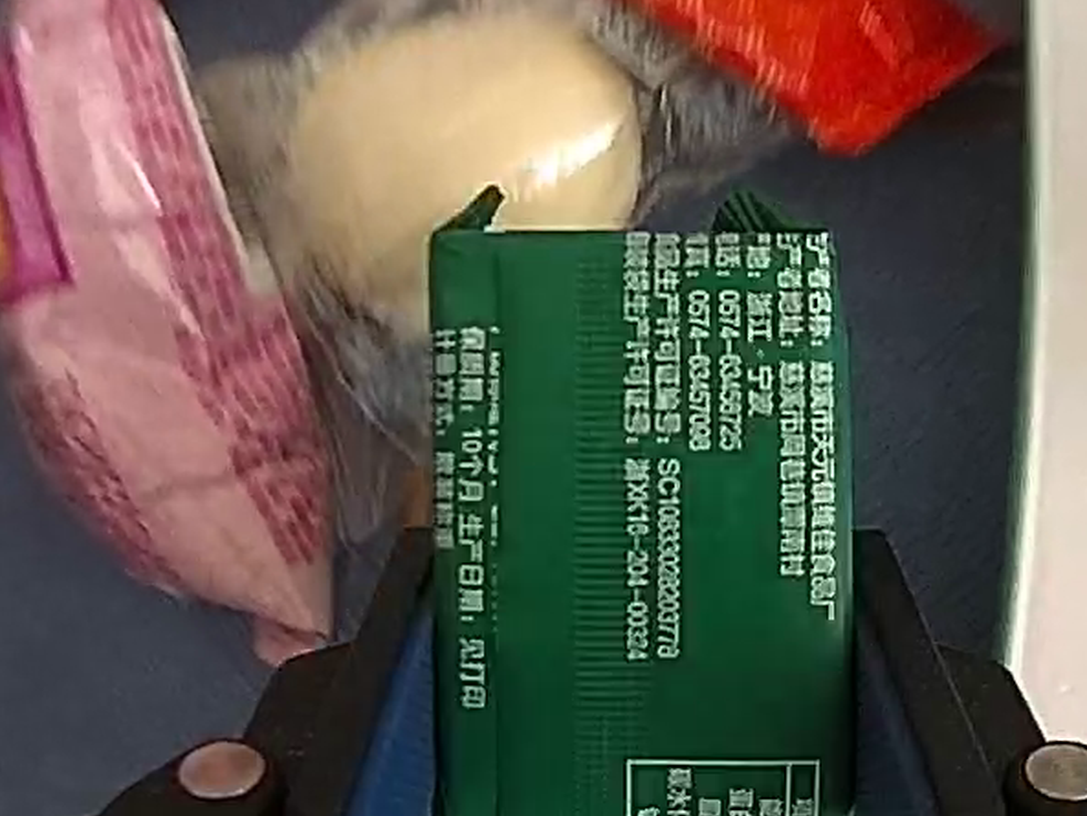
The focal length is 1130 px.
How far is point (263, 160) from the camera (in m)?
0.153
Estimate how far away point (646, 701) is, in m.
0.097
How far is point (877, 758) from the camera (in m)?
0.090
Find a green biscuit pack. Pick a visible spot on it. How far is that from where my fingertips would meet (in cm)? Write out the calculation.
Where the fingertips would meet: pixel (637, 572), depth ≈ 12.9 cm
Green biscuit pack: pixel (644, 406), depth ≈ 10.2 cm
Ahead = object depth - fingertip depth = 10.2 - 12.9 = -2.7 cm
Right of the fingertips ≈ 0.0 cm
Down from the fingertips ≈ -2.3 cm
Total distance = sqrt(ahead^2 + right^2 + down^2) = sqrt((-2.7)^2 + 0.0^2 + (-2.3)^2) = 3.5 cm
